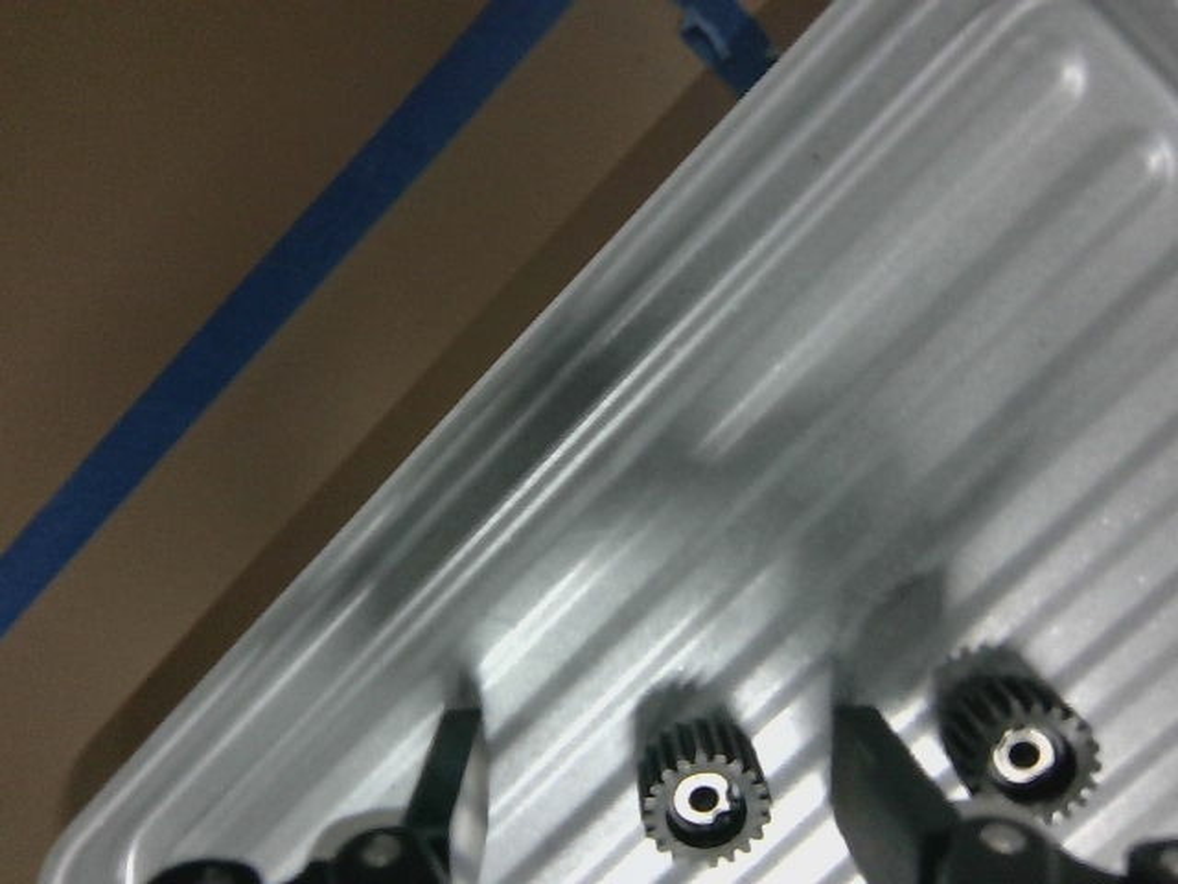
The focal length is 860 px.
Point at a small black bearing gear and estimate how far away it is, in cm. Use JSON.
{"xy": [702, 781], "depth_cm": 14.1}
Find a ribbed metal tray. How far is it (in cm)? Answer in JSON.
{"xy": [836, 431], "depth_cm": 14.1}
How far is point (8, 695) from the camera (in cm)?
15.8
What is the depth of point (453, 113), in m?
0.139
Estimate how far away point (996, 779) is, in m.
0.137
